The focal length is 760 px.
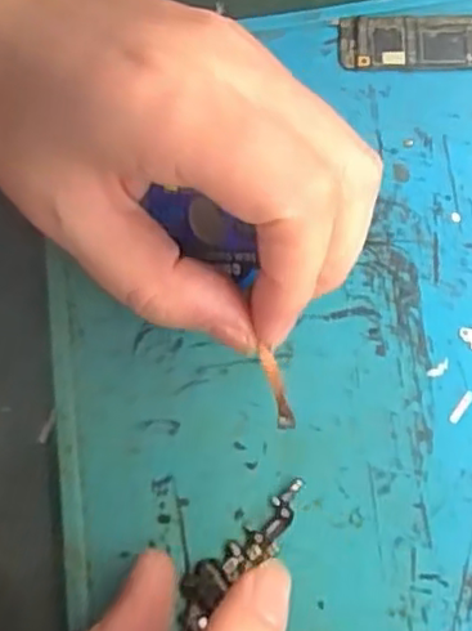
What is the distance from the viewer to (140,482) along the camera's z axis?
238 mm

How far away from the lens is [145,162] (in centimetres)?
17.2

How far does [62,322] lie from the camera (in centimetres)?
24.4

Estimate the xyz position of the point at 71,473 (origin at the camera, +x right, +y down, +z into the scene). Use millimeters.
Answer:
(-46, 43, 240)

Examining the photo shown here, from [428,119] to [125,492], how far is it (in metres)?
0.147

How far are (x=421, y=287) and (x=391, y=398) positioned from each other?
0.034 meters

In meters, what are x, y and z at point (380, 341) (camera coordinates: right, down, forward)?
(0.044, 0.007, 0.234)

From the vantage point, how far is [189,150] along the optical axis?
163 mm

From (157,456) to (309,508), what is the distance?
0.046 meters

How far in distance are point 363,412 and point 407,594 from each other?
48 millimetres

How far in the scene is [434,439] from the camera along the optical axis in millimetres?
229

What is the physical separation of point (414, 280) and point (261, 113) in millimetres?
88

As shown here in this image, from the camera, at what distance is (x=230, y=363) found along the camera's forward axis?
0.239 m

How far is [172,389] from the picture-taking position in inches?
9.47

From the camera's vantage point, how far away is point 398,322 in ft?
0.769

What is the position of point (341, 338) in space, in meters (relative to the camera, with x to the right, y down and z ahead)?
(0.033, 0.006, 0.236)

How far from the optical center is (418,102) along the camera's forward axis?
24.0cm
